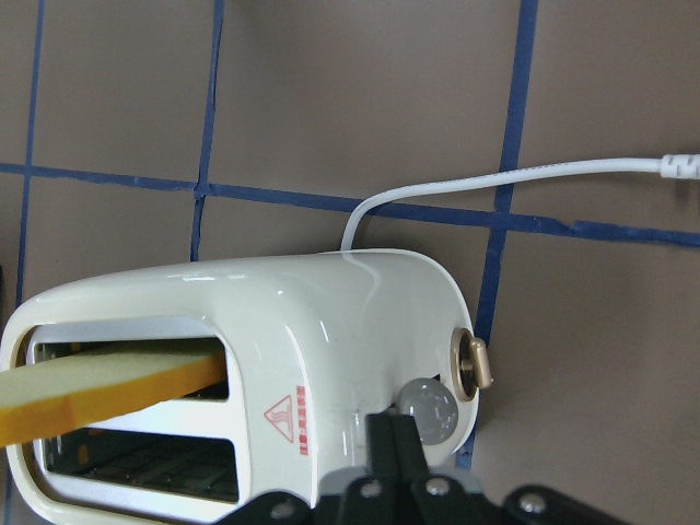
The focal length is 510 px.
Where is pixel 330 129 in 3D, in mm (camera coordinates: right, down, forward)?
(-18, -92, 357)

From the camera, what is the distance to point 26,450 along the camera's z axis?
26.3cm

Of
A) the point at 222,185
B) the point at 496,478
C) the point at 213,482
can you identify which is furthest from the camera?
the point at 222,185

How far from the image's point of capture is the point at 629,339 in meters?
0.27

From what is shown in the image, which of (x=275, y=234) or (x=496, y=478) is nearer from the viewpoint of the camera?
(x=496, y=478)

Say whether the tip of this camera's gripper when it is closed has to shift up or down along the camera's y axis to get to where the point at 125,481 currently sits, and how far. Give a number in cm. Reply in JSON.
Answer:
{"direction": "down", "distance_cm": 4.6}

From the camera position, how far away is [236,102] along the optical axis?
0.40 m

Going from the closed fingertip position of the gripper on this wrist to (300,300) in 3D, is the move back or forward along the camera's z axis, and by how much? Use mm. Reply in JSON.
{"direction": "forward", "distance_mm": 26}

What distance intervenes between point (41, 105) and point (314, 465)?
0.51m

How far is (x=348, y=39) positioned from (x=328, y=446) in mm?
278

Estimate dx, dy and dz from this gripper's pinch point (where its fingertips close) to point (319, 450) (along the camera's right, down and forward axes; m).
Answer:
(-0.024, 0.006, 0.016)

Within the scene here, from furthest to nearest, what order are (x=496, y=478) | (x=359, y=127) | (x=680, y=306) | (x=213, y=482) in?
(x=359, y=127), (x=496, y=478), (x=680, y=306), (x=213, y=482)

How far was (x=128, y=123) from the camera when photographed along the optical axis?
45.3 cm

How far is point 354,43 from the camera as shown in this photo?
1.139 ft

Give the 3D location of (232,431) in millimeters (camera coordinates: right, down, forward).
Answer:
(-49, 69, 201)

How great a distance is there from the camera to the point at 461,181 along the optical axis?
0.31 metres

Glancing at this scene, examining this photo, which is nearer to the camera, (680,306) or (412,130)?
(680,306)

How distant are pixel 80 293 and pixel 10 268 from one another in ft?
1.27

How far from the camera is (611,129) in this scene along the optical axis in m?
0.28

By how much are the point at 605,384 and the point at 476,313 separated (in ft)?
0.26

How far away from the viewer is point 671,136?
26.3 centimetres

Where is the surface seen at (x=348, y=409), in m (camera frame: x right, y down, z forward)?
(-0.003, 0.052, 0.175)

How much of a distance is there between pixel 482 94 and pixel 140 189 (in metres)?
0.30

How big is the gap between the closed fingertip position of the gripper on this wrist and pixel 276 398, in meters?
0.05

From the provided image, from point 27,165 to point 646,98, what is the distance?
55.9 cm

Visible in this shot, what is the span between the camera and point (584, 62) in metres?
0.28

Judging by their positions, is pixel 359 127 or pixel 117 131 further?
pixel 117 131
